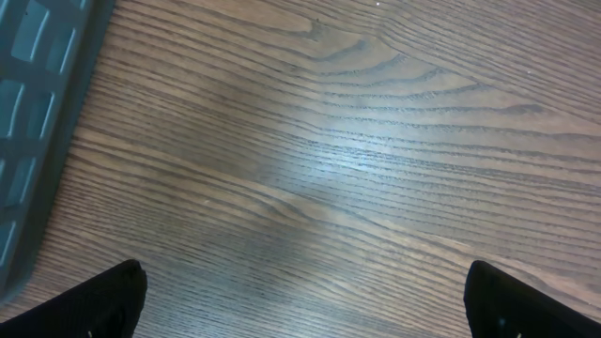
[request] left or right of the jaws: the large grey plastic basket at pixel 53,29
[reply] Pretty sure it's left.
[request] Estimate the distance from the camera to the large grey plastic basket at pixel 53,29. Give it in cm.
[reply] It's 14.6 centimeters away.
[request] Where is the large grey plastic basket at pixel 53,29 vertically relative to where my hand is pointing, in the wrist camera image in cm?
[reply] Around 6.9 centimeters up, I think.
